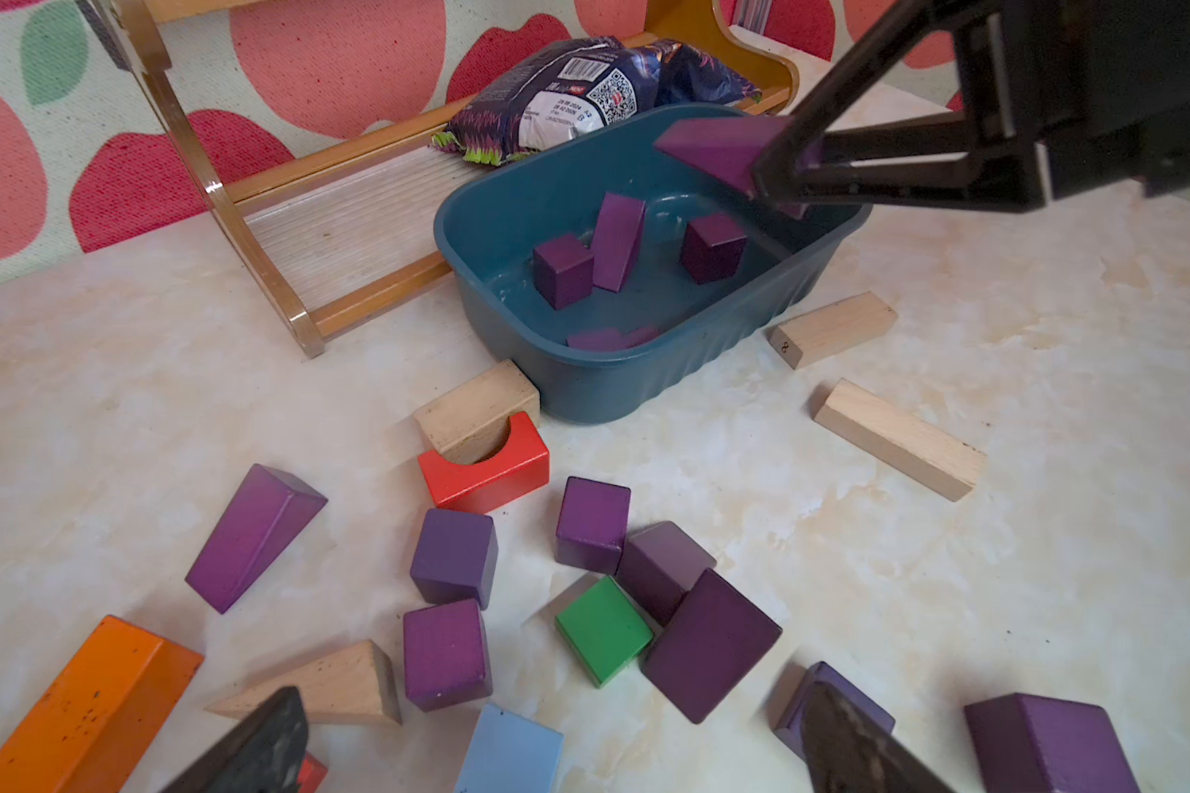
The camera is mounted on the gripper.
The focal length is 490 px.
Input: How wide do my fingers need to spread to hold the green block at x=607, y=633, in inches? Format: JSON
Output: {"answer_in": 1.2}
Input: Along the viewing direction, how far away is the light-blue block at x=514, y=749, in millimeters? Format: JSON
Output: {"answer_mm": 165}
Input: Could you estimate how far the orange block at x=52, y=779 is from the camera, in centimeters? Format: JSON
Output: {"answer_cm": 16.3}
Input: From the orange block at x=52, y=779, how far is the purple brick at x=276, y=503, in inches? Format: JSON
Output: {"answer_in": 4.2}
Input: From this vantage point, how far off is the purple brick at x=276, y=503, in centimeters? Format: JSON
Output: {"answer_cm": 22.7}
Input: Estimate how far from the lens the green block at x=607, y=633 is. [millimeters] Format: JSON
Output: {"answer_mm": 200}
